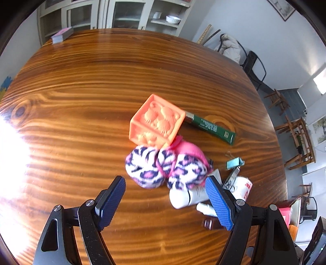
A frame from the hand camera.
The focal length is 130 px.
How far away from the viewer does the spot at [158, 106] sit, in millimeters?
The spot at [158, 106] sits about 152 mm away.

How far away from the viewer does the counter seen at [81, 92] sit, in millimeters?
The counter seen at [81, 92] sits about 181 mm away.

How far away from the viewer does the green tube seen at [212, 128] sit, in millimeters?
The green tube seen at [212, 128] sits about 213 mm away.

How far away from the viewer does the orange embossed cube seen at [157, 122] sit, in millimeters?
The orange embossed cube seen at [157, 122] sits about 143 mm away.

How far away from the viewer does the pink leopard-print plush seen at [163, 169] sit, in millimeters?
The pink leopard-print plush seen at [163, 169] sits about 127 mm away.

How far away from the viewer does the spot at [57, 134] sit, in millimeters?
The spot at [57, 134] sits about 143 mm away.

